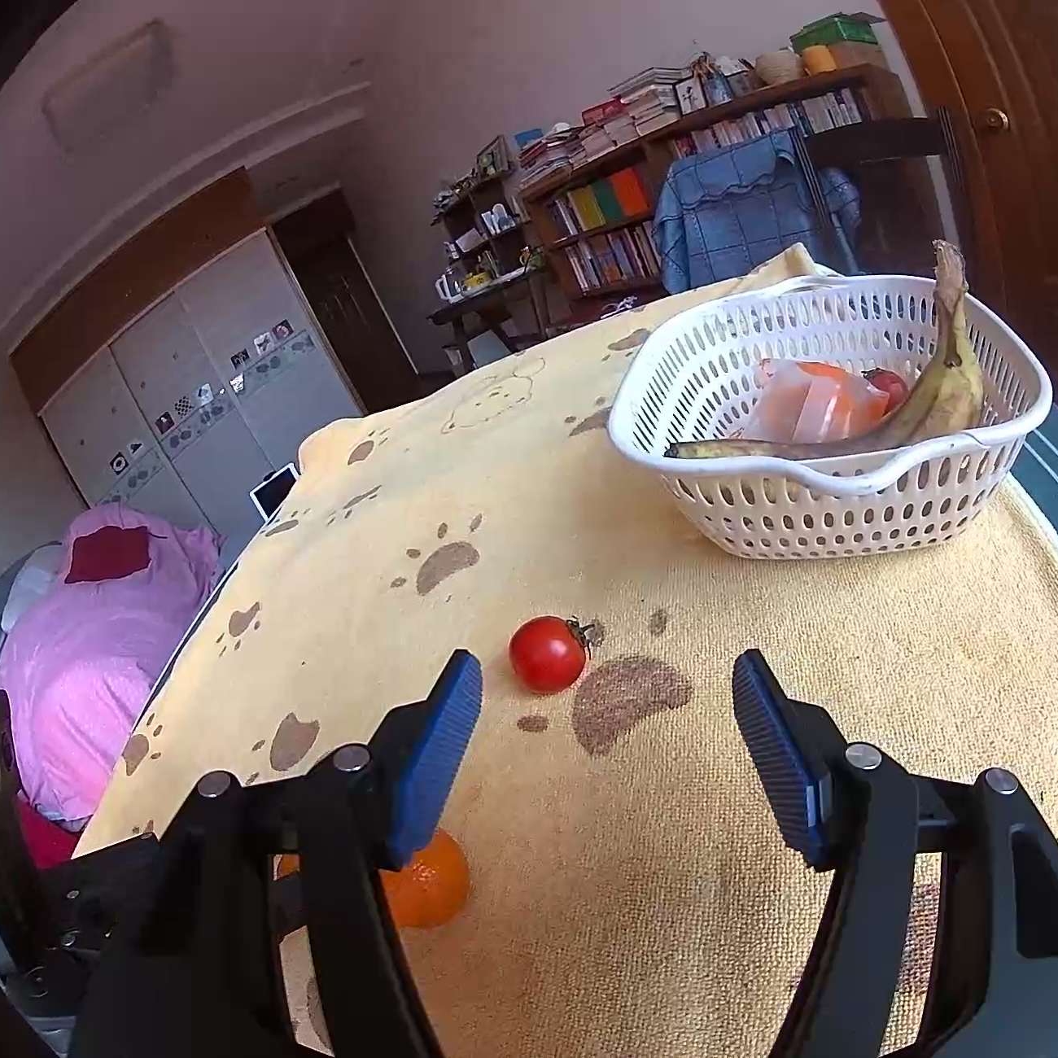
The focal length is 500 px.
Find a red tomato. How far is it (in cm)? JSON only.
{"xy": [548, 653], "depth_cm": 17.9}
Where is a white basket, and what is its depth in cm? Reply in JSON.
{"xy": [837, 481], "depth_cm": 11.4}
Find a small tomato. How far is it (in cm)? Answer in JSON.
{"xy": [889, 383], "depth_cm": 21.3}
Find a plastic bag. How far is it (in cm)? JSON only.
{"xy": [820, 400], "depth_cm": 19.1}
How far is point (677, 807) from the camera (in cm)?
13.6
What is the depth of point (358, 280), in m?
4.503
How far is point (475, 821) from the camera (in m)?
0.155
